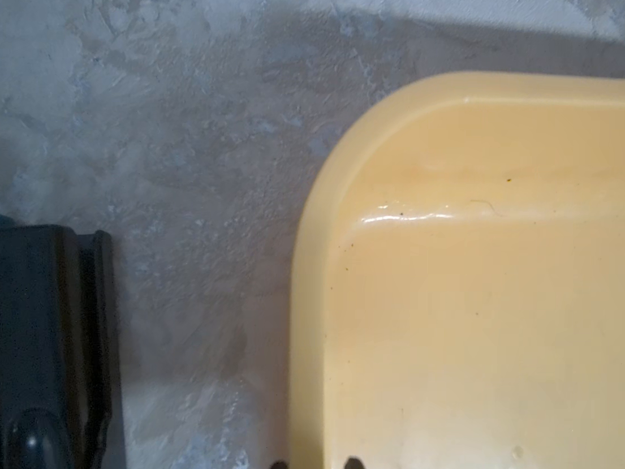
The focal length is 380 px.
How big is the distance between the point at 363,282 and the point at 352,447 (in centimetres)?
6.1

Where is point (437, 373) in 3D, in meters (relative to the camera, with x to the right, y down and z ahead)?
(0.053, 0.055, 0.155)

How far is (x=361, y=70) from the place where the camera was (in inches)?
6.63

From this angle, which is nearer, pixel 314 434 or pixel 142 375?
pixel 314 434

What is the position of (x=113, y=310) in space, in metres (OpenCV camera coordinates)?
(-0.071, 0.026, 0.138)

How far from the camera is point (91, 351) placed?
0.399ft

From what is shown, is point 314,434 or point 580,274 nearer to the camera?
point 314,434

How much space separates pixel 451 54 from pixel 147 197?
0.144 meters

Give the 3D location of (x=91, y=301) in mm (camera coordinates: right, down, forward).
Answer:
(-72, 21, 126)

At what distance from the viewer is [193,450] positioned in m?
0.140

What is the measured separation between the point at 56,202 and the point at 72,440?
0.259 ft

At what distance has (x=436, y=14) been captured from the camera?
178mm

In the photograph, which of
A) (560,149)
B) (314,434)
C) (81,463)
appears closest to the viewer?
(314,434)

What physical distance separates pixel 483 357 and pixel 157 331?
134mm

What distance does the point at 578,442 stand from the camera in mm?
161

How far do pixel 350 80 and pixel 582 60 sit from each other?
12.1 centimetres

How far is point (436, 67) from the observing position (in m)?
0.175

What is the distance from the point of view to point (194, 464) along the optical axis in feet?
0.458

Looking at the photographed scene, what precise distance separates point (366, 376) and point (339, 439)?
2.5 centimetres

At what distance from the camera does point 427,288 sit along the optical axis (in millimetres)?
158

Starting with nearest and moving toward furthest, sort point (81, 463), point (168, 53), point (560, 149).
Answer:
point (81, 463) → point (560, 149) → point (168, 53)

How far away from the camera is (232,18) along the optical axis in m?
0.161

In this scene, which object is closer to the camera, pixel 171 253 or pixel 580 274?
pixel 171 253
